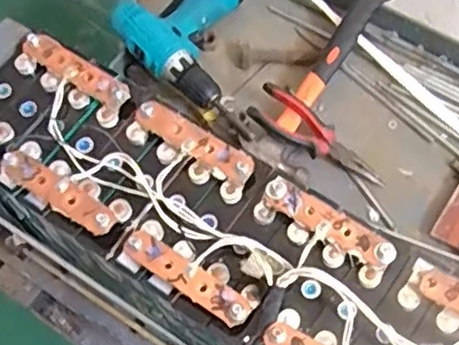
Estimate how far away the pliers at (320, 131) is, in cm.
82.5
